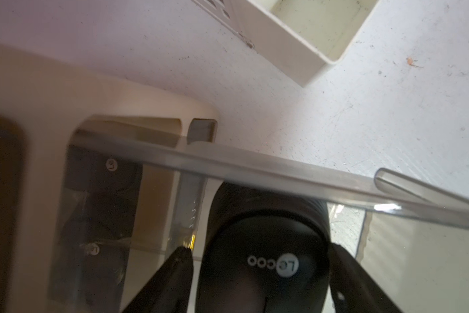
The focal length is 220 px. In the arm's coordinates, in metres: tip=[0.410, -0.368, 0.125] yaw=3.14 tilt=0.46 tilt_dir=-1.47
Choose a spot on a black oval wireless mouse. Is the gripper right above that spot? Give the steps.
Black oval wireless mouse: pixel (266, 282)
Where the gripper would land: (257, 260)
Gap right in the picture ≈ 0.004 m
Gap up in the picture ≈ -0.003 m
Picture right, in the arm's axes = (cos(yaw), sin(yaw)) = (cos(3.14), sin(3.14)) = (-1.000, 0.002)
Picture up, in the arm's axes = (-sin(yaw), cos(yaw)) = (-0.002, -1.000)
Move = gap right × picture right + gap up × picture up = 0.004 × (-1.000, 0.002) + (-0.003) × (-0.002, -1.000) = (-0.004, 0.003) m
Goal = tip + move = (0.410, -0.368) + (-0.004, 0.003) = (0.406, -0.365) m
Length of the move = √((-0.004)² + 0.003²) = 0.005 m
Lined up (within 0.02 m)? 0.005 < 0.02, so yes
